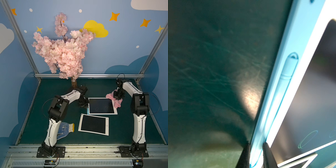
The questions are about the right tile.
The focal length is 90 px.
What's the left-right and up-down distance between where the gripper is pointing and the light-blue stylus at (286, 81)? In centimetres, please. A rough figure will do.

right: 2 and up: 6

How far does the arm still need to advance before the fingertips are even with the oval scribbles at (307, 138)? In centimetres, please. A rough figure will do. Digits only.

3

To grab the oval scribbles at (307, 138), do I steer left or right?

right

I want to know how far the light-blue stylus at (286, 81) is from the camera. In centimetres, please. A rough figure will do. Digits only.

6

